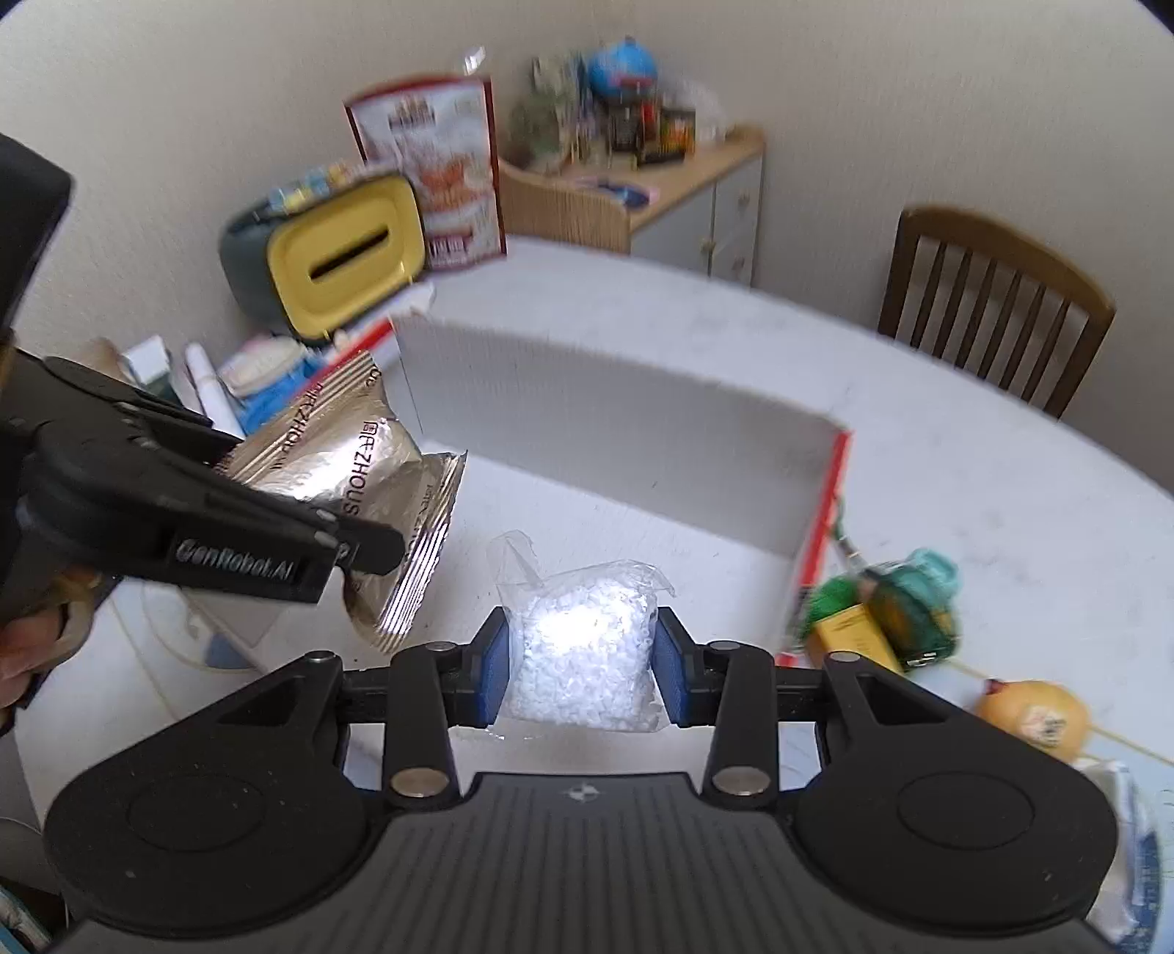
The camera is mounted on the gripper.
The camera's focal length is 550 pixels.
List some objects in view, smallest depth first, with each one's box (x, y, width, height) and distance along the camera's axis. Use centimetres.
yellow box: [807, 605, 96, 69], 24.8 cm
white storage box: [189, 317, 658, 467], 30.1 cm
yellow and green container: [219, 173, 207, 172], 44.1 cm
red and white bag: [346, 77, 160, 193], 47.4 cm
wooden cabinet: [500, 126, 265, 159], 76.6 cm
blue ball: [588, 37, 69, 61], 81.6 cm

